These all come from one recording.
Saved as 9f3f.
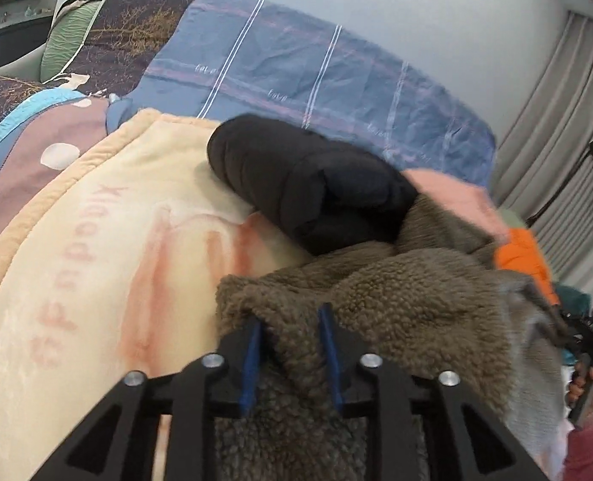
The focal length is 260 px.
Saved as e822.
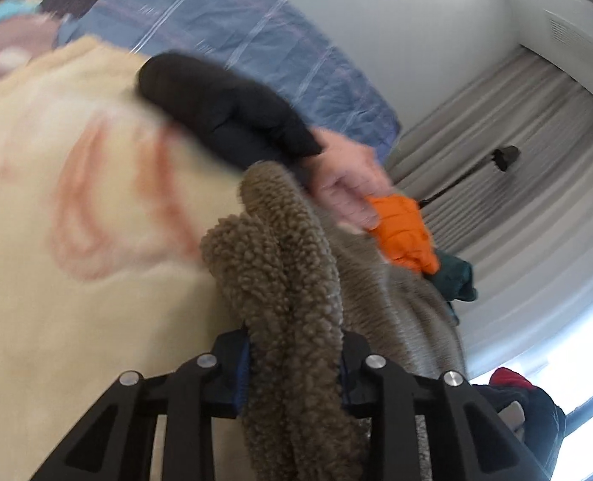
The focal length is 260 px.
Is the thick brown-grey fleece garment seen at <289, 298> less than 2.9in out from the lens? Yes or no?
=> No
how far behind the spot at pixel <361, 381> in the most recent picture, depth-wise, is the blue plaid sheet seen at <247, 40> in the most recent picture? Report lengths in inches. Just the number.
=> 27.4
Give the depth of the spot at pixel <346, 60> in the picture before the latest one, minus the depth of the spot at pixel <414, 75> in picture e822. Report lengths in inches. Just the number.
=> -17.8
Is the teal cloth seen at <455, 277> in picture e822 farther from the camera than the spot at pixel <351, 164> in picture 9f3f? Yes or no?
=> Yes
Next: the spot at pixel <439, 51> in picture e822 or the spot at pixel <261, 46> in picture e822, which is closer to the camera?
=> spot at pixel <261, 46> in picture e822
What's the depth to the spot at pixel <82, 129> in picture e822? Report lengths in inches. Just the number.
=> 6.8
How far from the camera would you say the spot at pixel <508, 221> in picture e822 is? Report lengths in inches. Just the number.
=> 46.5
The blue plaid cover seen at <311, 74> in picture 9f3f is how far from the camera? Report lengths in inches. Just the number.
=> 31.7
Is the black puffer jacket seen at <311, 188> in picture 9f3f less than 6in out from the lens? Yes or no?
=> No
